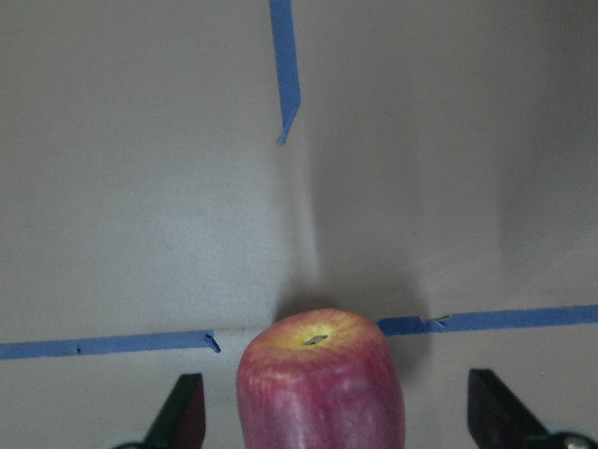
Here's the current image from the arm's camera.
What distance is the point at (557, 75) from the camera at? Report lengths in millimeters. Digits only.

192

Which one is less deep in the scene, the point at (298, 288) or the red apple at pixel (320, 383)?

red apple at pixel (320, 383)

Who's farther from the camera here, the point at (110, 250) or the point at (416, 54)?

point at (110, 250)

